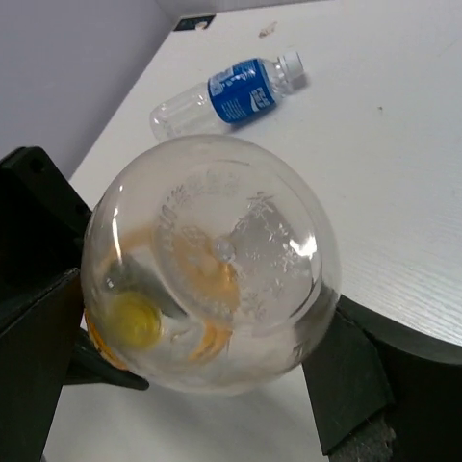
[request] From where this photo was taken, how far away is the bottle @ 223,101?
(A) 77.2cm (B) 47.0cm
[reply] (B)
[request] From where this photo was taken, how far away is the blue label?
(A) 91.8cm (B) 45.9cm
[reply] (B)
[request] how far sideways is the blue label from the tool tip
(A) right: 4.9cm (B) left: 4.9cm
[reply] (A)
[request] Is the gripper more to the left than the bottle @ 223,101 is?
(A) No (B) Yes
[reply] (B)
